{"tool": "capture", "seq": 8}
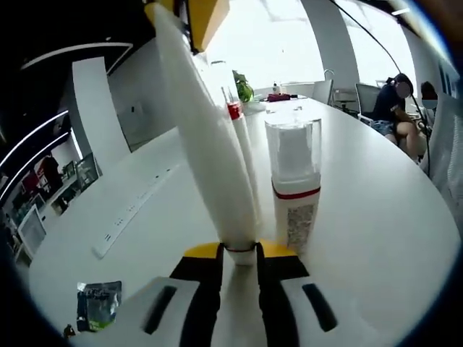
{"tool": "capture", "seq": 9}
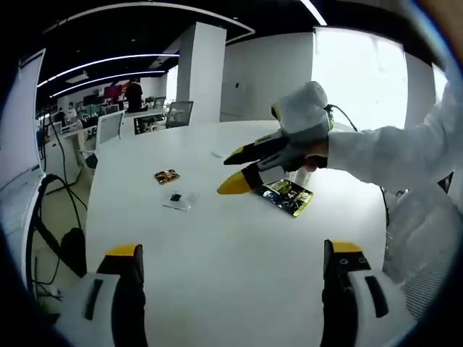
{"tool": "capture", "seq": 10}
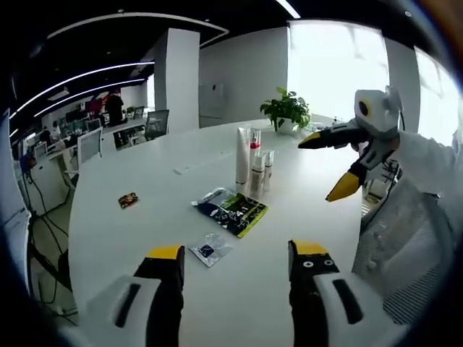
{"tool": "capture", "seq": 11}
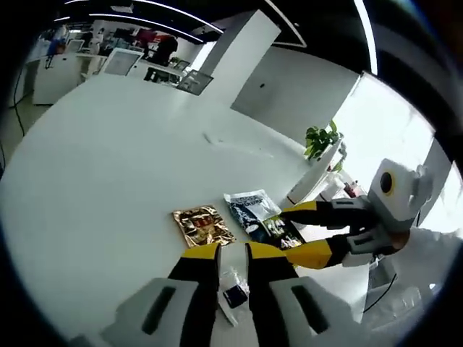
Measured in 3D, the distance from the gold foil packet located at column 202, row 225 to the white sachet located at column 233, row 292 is 8.8 cm.
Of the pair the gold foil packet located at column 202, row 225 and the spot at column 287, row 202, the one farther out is the spot at column 287, row 202.
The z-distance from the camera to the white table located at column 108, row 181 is 14.3 cm.
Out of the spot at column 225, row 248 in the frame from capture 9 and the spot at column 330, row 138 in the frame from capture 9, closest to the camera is the spot at column 330, row 138 in the frame from capture 9.
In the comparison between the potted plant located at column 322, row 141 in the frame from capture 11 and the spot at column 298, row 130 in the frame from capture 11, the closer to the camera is the potted plant located at column 322, row 141 in the frame from capture 11.
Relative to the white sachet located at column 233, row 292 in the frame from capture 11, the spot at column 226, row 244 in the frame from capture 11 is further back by 5.0 cm.
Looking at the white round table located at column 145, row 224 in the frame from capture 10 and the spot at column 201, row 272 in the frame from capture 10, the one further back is the white round table located at column 145, row 224 in the frame from capture 10.
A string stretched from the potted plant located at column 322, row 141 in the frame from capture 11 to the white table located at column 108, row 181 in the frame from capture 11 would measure 108.9 cm.
